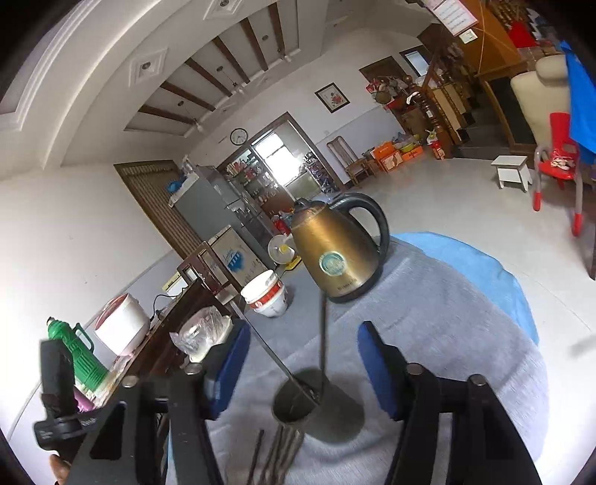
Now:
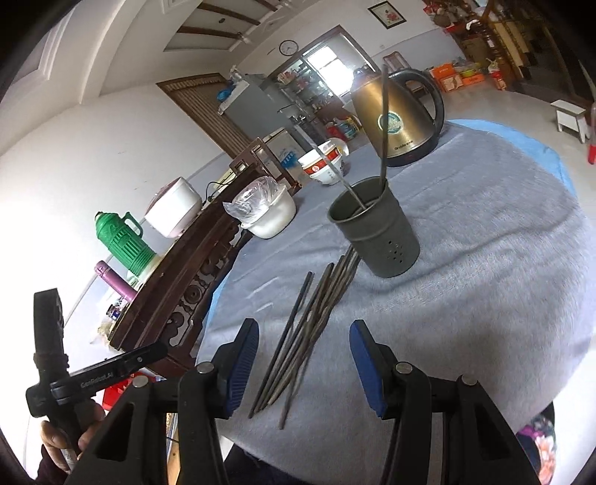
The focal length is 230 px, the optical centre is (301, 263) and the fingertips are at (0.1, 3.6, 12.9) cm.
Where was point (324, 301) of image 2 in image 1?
[280, 462]
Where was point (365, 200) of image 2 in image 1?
[306, 385]
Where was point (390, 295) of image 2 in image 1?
[338, 465]
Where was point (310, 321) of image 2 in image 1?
[269, 479]
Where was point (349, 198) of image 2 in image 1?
[290, 385]
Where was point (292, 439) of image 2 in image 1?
out of view
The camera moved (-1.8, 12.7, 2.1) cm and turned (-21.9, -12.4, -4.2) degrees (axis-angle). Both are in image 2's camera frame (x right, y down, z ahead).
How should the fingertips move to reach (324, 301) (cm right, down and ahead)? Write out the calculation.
Same point in image 1: (280, 462)
Lens distortion: too large to triangulate
Depth ≈ 31.0 cm
Right of the camera = (x − centre x) × depth / focal length = (324 − 301) × 31.0 / 230 = 3.1 cm
Down from the camera = (y − centre y) × depth / focal length = (301 − 263) × 31.0 / 230 = 5.1 cm
Offset = (right, down, depth) − fingertips = (3.1, 5.1, 31.0) − (0.1, 3.6, 12.9) = (3.0, 1.5, 18.1) cm
Between the fingers? no
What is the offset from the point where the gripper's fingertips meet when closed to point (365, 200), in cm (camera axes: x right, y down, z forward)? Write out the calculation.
Same point in image 1: (306, 385)
Lens distortion: too large to triangulate
Depth ≈ 27.1 cm
Right of the camera ≈ 8.0 cm
Down from the camera ≈ -7.8 cm
Offset = (right, down, depth) − fingertips = (8.0, -7.8, 27.1) − (0.1, 3.6, 12.9) = (7.9, -11.4, 14.2) cm
Between the fingers? no
